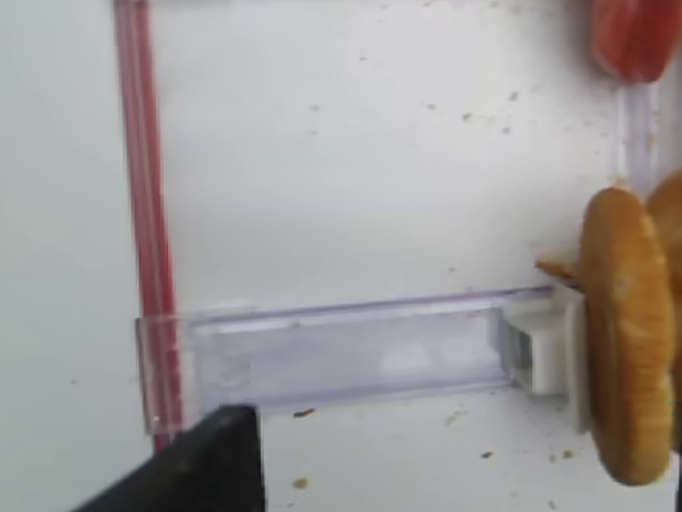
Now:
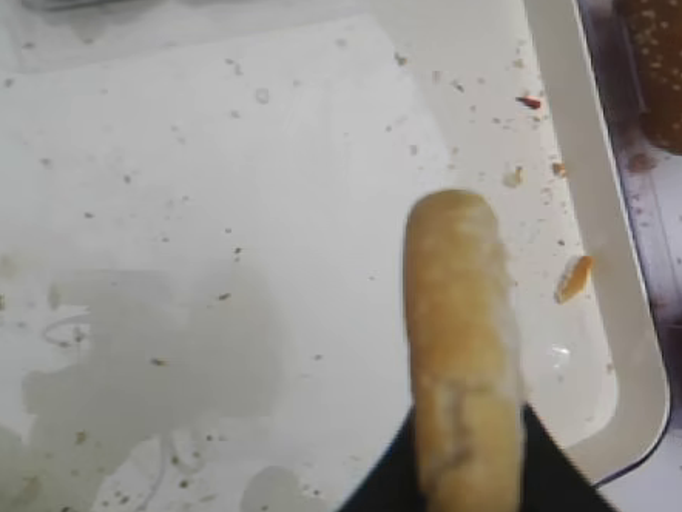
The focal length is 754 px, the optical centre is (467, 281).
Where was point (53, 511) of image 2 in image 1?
out of view
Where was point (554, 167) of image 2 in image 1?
out of view
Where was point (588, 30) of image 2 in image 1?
out of view
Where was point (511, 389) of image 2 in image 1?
moved
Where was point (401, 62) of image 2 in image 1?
out of view
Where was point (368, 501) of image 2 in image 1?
on the gripper
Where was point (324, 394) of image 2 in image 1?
out of view
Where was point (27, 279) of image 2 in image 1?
out of view
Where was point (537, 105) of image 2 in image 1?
out of view
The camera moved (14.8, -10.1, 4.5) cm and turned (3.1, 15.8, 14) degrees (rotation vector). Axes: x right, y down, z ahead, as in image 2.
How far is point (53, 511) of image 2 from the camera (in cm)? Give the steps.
Match in image 1: out of view, so can't triangulate
Depth by eye ≈ 24.8 cm
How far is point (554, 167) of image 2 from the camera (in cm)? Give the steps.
Match in image 1: out of view, so can't triangulate
Depth by eye ≈ 32.4 cm
